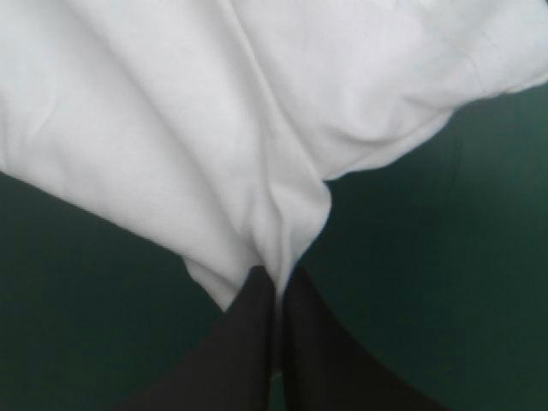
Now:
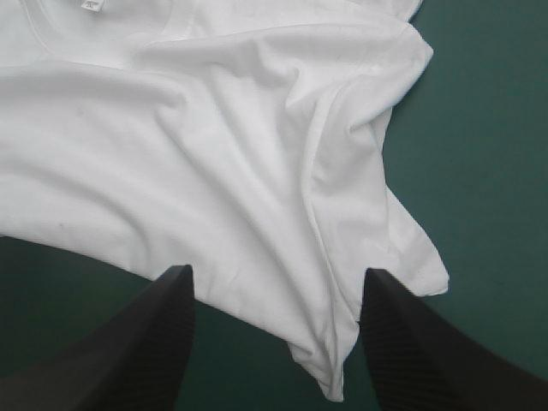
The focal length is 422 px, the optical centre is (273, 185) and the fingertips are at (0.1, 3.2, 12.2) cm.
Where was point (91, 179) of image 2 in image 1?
out of view
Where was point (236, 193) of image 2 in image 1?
out of view
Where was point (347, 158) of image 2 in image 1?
out of view
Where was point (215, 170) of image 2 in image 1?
out of view
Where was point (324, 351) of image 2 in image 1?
[254, 257]
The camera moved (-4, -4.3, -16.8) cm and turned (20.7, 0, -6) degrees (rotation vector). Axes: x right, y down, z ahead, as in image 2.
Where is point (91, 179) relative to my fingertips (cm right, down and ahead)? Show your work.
Match in image 1: out of view, so can't triangulate
Depth by eye ≈ 34.4 cm
Right of the camera = (x - centre x) * depth / focal length = (91 - 273) * 34.4 / 422 = -14.8 cm
Down from the camera = (y - centre y) * depth / focal length = (179 - 185) * 34.4 / 422 = -0.5 cm
Offset = (right, down, depth) - fingertips = (-14.8, -0.5, 34.4) - (0.1, 3.2, 12.2) = (-14.9, -3.7, 22.2) cm
Is that point where the fingertips would close? no
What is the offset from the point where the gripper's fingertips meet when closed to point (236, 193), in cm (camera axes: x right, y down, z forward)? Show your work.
Match in image 1: out of view, so can't triangulate
Depth by eye ≈ 31.8 cm
Right of the camera = (x - centre x) * depth / focal length = (236 - 273) * 31.8 / 422 = -2.8 cm
Down from the camera = (y - centre y) * depth / focal length = (193 - 185) * 31.8 / 422 = 0.6 cm
Offset = (right, down, depth) - fingertips = (-2.8, 0.6, 31.8) - (0.1, 3.2, 12.2) = (-2.9, -2.6, 19.6) cm
Is that point where the fingertips would close? no
